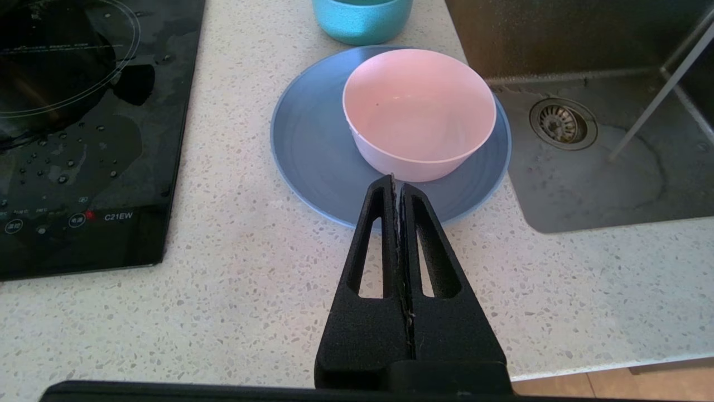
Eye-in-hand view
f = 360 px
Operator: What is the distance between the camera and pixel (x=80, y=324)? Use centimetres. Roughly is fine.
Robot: About 25 cm from the camera.
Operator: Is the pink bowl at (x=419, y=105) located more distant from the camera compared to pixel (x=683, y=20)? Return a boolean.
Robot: False
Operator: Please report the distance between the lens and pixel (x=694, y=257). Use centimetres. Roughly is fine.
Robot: Roughly 28 cm from the viewpoint.
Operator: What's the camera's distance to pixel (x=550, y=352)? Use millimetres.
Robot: Depth: 248 mm.
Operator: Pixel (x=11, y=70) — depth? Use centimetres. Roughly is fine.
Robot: It's roughly 36 cm from the lens.
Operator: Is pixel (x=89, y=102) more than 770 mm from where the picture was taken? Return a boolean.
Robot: False
